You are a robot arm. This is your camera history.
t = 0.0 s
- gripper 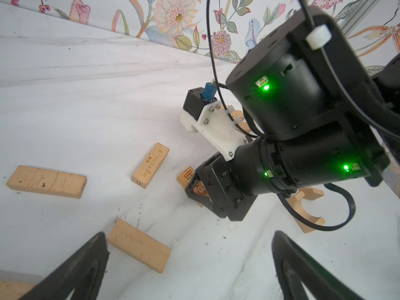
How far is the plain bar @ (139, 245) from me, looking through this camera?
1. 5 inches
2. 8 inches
2
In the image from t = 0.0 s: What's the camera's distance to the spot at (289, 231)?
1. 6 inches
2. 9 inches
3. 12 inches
3
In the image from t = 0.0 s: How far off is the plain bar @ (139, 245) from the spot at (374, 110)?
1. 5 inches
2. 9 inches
2
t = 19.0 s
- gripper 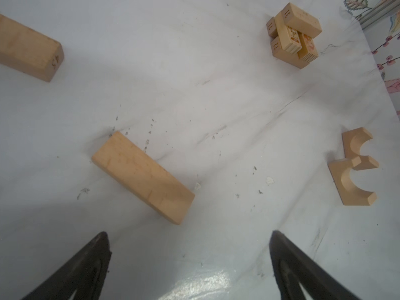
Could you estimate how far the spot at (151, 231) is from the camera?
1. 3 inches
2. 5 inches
2
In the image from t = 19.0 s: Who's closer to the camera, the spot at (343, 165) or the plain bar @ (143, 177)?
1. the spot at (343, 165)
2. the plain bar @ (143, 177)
2
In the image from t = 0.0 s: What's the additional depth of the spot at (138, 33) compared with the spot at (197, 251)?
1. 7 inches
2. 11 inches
2
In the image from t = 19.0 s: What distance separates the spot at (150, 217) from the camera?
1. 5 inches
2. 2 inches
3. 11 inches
1
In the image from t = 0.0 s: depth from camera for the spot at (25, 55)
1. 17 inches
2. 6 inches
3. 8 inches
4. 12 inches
4
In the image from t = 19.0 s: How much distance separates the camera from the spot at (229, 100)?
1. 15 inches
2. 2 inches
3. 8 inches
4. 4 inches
3
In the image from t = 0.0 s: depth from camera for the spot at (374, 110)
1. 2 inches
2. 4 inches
2
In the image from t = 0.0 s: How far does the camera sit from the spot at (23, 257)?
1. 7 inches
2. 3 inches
1
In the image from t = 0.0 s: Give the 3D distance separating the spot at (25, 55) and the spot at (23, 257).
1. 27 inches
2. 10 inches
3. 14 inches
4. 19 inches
3
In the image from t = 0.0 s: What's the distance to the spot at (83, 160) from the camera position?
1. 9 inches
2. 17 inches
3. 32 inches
1
